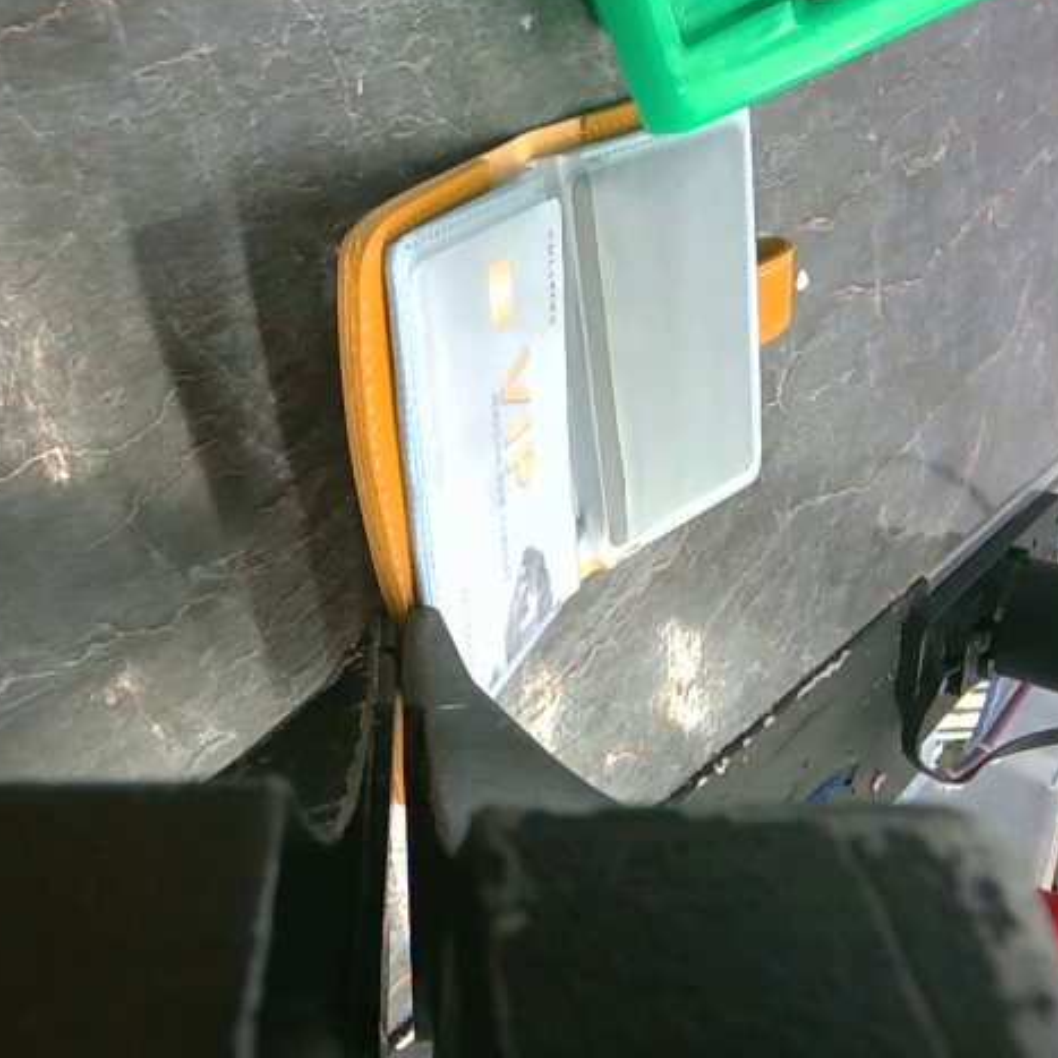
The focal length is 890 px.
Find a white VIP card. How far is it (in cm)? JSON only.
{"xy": [476, 277], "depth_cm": 14.4}
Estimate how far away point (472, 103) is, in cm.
16.8
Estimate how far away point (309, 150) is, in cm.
14.8
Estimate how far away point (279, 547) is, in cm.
16.2
